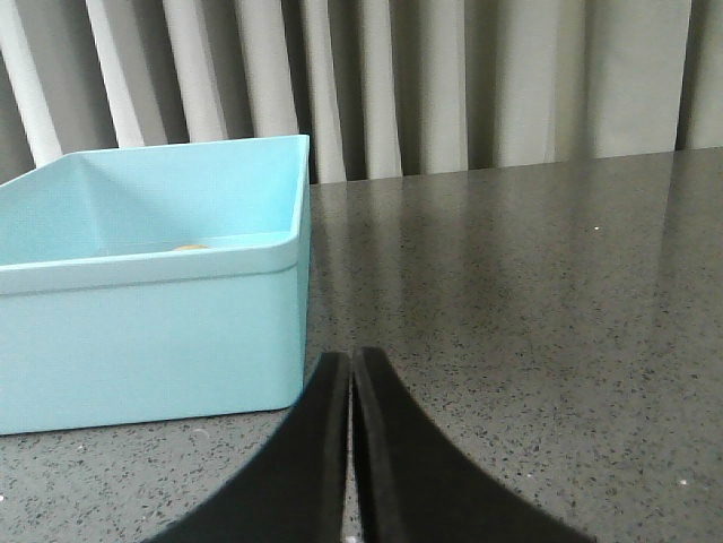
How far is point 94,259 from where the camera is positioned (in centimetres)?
26.3

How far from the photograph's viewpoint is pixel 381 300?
42.9 centimetres

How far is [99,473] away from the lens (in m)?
0.278

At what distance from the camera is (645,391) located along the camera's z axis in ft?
1.009

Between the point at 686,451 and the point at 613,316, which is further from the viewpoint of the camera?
the point at 613,316

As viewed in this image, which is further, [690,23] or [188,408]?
[690,23]

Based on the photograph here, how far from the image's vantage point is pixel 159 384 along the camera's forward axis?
296 millimetres

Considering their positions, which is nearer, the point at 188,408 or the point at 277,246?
the point at 277,246

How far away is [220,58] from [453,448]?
2.389ft

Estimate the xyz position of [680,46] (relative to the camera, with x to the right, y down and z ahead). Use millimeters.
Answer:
(412, -258, 723)

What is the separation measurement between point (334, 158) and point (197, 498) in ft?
1.818

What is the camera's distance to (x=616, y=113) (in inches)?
29.96

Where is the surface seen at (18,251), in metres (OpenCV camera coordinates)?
(-0.268, 0.004, 0.435)

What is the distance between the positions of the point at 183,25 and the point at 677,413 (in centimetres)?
66.0

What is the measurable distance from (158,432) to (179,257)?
0.106 m

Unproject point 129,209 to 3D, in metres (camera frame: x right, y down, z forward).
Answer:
(-0.239, -0.038, 0.571)

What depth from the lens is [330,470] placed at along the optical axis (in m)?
0.073

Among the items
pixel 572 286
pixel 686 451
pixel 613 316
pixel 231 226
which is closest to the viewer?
pixel 686 451

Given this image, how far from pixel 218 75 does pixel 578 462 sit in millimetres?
632

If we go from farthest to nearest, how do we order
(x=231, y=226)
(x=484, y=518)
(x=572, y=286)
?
(x=231, y=226) > (x=572, y=286) > (x=484, y=518)

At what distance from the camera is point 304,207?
35.9cm

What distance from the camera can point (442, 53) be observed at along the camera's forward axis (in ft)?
2.342

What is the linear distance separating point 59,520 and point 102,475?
0.028 meters
